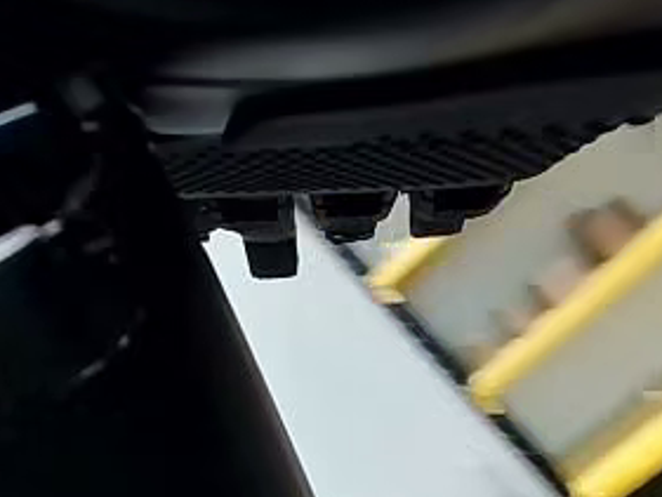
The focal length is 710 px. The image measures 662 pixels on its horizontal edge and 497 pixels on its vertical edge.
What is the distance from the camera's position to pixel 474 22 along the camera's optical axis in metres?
0.055

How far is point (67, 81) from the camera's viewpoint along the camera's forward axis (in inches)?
2.18

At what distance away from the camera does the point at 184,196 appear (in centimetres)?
8.1

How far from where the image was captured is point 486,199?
0.346 feet

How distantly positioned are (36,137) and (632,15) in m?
0.044

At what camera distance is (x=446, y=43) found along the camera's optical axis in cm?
5.6

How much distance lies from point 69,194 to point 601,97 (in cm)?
4.4

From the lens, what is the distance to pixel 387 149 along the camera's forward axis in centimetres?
7.1

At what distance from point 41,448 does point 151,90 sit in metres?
0.030

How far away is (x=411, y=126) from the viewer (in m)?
0.065

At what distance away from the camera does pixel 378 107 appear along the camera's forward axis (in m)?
0.061

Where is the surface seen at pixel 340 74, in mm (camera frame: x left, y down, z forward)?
(-1, -13, 57)

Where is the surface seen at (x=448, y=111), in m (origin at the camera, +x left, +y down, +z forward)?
(-0.010, -0.011, 0.063)

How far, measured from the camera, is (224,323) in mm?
65

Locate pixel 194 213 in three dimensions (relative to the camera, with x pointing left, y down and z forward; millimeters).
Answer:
(19, -5, 98)
